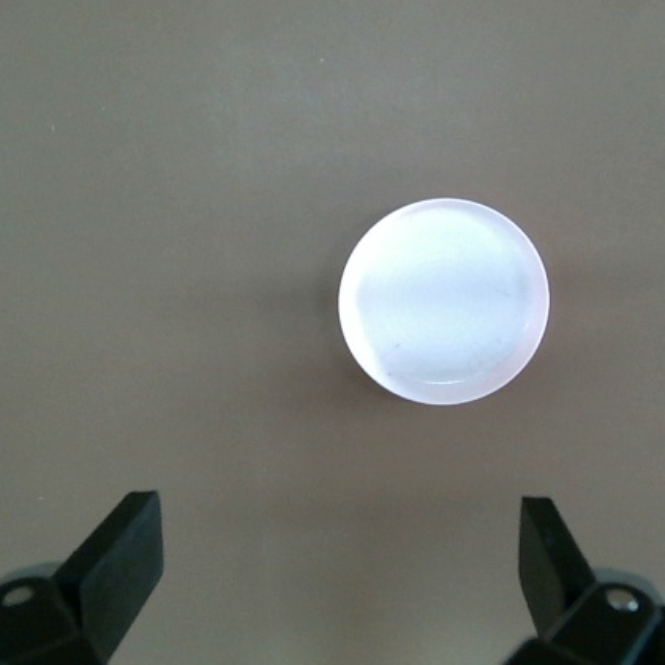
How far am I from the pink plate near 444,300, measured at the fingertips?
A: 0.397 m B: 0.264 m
A
